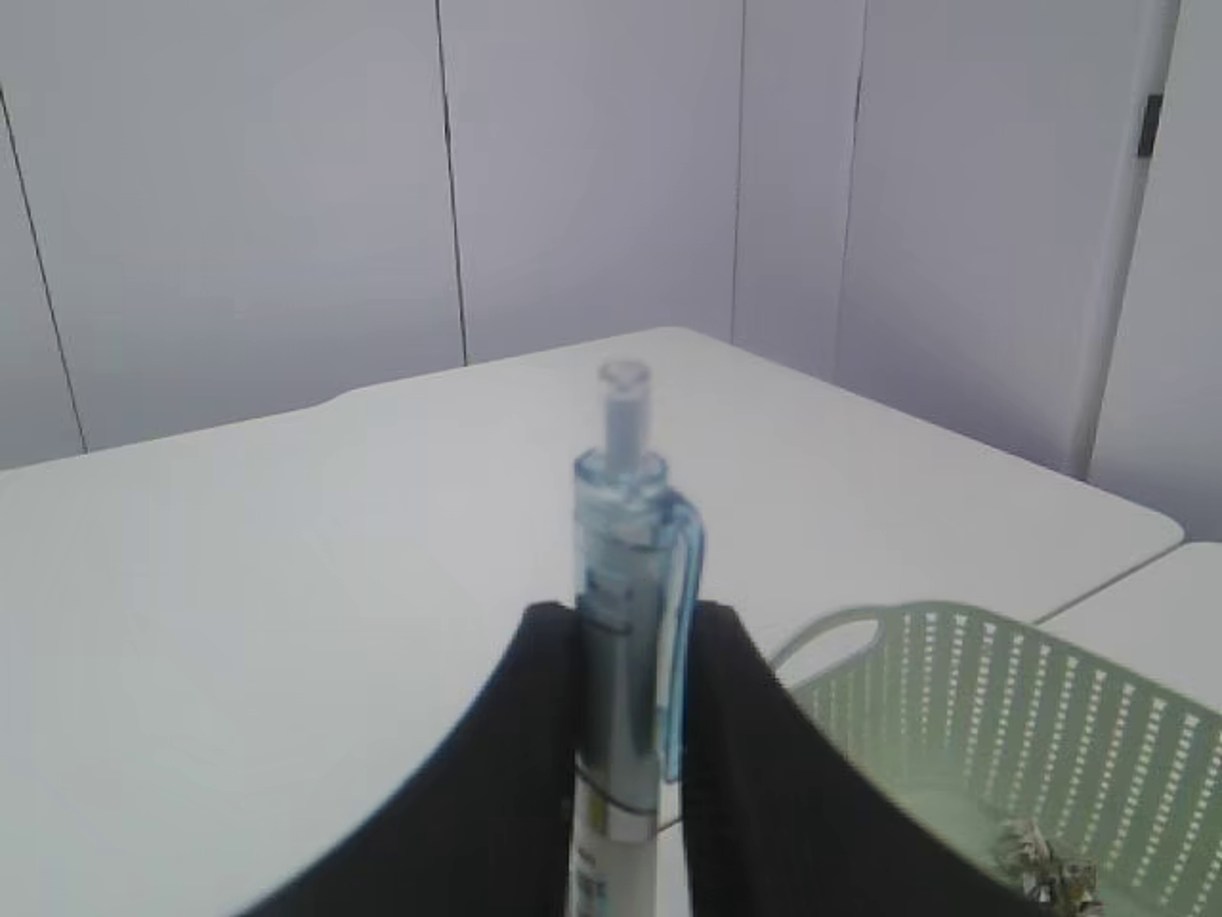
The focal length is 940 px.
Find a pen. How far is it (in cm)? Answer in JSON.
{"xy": [638, 530], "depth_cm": 10.4}
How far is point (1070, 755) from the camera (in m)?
0.386
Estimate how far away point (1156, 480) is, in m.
0.720
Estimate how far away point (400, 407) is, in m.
0.872
